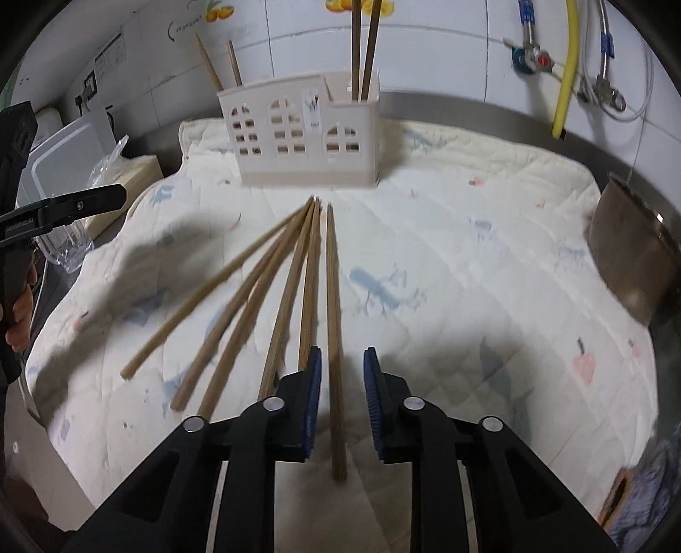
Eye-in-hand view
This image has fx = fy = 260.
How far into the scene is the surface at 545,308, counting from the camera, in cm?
16.0 cm
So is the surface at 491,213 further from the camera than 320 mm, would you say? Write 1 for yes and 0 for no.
0
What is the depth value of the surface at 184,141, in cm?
38.4 cm
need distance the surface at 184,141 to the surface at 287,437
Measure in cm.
54.3 cm
